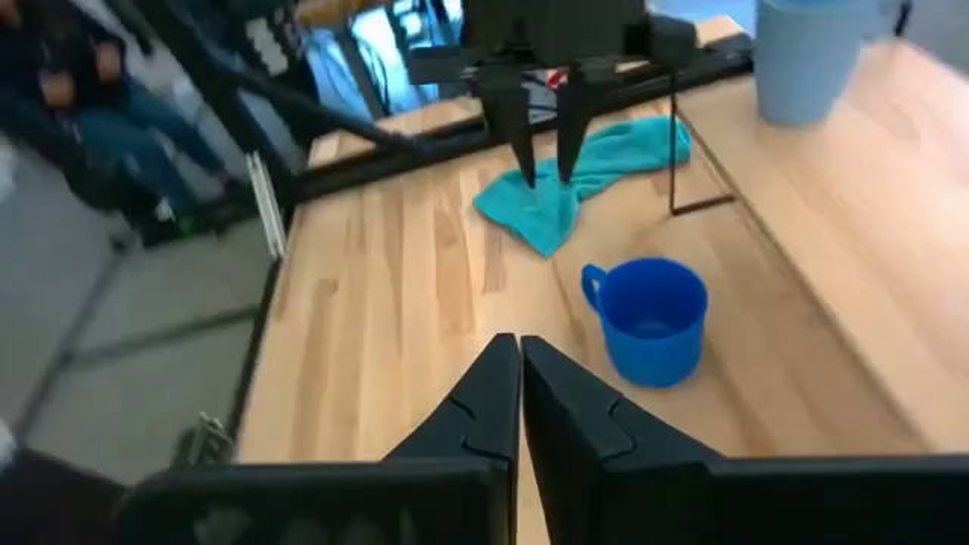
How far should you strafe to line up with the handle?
0.091 meters to the right
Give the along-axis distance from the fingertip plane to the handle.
0.324 meters
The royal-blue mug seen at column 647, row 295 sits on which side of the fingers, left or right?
right
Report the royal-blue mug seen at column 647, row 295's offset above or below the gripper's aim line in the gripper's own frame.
0.125 meters down
